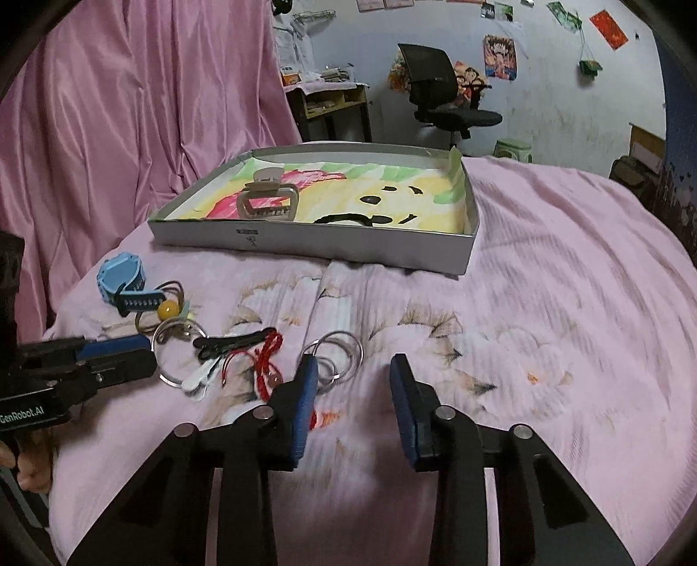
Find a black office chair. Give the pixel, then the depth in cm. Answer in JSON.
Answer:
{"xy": [439, 91], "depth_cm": 124.0}

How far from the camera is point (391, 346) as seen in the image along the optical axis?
5.49 inches

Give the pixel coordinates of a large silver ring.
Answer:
(174, 351)

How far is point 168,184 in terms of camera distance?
704 millimetres

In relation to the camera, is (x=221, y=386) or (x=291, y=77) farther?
(x=291, y=77)

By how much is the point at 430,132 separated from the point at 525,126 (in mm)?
781

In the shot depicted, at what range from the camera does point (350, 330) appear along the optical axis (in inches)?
6.03

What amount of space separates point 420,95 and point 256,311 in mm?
1666

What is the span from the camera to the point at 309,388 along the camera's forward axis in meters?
0.097

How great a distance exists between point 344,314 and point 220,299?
102 millimetres

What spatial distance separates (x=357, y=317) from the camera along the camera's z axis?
157mm

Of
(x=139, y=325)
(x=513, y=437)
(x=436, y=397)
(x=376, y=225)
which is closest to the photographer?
(x=513, y=437)

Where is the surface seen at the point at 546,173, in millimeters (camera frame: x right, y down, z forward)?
(342, -210, 338)

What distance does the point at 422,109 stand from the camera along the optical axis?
1.345 m

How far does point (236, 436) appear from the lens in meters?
0.064

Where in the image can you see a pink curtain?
(131, 109)

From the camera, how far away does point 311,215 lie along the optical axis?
26.7 cm

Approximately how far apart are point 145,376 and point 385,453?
5.58 inches

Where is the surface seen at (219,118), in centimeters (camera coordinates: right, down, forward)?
(-48.4, -65.0, 74.5)

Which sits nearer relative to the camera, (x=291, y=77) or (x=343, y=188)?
(x=343, y=188)
